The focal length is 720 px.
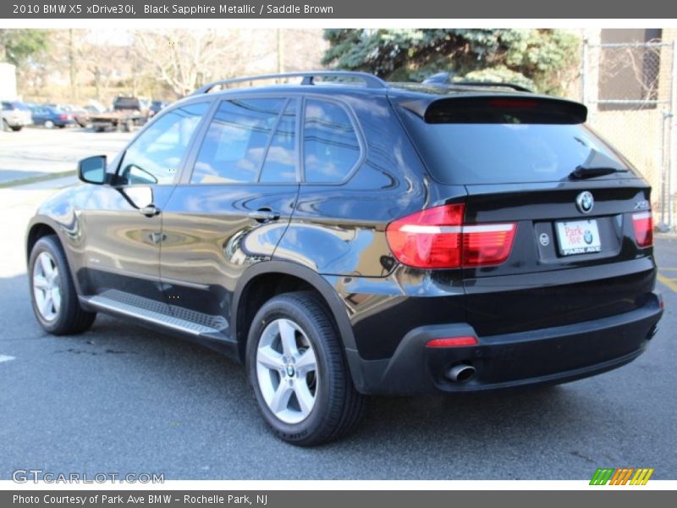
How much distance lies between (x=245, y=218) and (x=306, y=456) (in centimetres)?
129

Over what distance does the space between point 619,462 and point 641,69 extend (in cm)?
1612

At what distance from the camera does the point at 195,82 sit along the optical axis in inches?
1777

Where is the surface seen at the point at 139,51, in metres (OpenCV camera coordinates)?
(-11.03, -11.21, 40.00)

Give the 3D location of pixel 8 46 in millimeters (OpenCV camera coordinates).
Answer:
(-24588, -15435, 53938)

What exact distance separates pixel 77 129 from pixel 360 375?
50396mm

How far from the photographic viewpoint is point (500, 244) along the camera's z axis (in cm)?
321

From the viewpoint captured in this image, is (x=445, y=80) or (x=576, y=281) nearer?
(x=576, y=281)

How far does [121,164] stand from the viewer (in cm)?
516

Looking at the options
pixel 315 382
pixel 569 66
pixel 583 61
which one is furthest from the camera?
pixel 569 66

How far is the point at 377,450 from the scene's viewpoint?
12.0 feet

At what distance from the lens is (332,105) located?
3.78 metres

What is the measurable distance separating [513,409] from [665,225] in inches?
285

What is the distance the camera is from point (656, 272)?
392cm

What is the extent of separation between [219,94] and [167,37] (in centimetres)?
3441

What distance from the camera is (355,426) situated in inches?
143

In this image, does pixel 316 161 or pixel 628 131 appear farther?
pixel 628 131

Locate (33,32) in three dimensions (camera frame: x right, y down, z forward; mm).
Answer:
(-22665, -16441, 53719)

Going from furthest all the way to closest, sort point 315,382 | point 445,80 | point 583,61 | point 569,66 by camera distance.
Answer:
1. point 569,66
2. point 583,61
3. point 445,80
4. point 315,382

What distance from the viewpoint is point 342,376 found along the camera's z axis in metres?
3.46

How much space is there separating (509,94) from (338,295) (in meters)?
1.38

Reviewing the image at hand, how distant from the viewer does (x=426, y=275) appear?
315cm
